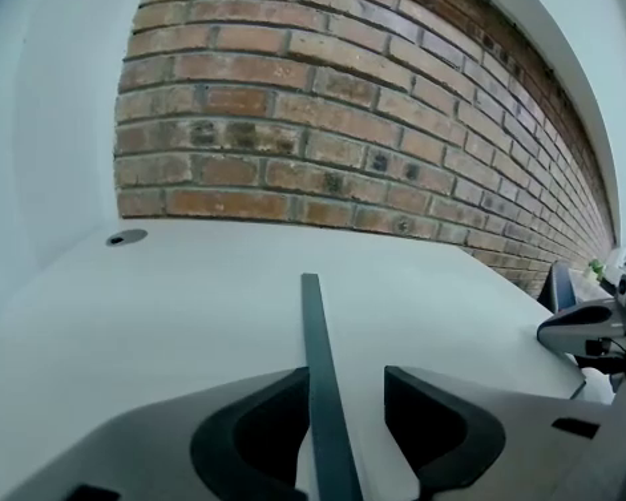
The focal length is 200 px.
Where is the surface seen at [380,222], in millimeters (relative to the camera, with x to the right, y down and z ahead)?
(147, -64, 425)

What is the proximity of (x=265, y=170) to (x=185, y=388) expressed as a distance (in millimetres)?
337

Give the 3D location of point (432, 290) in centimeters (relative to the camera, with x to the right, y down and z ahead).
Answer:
(15.6, 5.1, 23.0)

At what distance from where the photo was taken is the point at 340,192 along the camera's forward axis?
38.7 cm

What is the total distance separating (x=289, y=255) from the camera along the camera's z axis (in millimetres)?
271

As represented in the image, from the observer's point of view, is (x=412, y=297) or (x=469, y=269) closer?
(x=412, y=297)

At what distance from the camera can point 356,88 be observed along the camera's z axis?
1.017 ft

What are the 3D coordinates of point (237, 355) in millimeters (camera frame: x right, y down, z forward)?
(-52, 68, 122)

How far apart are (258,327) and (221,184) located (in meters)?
0.293

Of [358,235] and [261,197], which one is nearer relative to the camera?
[261,197]

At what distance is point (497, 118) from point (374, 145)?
38.2cm

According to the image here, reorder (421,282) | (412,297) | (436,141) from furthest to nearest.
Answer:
1. (436,141)
2. (421,282)
3. (412,297)

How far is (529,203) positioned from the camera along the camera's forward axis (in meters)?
0.471

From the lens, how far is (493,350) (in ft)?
0.435

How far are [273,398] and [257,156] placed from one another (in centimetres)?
36.1

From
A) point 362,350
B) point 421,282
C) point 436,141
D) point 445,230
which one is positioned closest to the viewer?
point 362,350

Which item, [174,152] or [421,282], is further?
[174,152]

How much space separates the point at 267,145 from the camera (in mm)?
334

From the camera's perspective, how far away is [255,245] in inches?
11.43

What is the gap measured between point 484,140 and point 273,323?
23.98 inches

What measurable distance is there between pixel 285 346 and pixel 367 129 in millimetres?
381

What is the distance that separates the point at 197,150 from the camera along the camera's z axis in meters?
0.318

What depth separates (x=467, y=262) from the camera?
368 millimetres
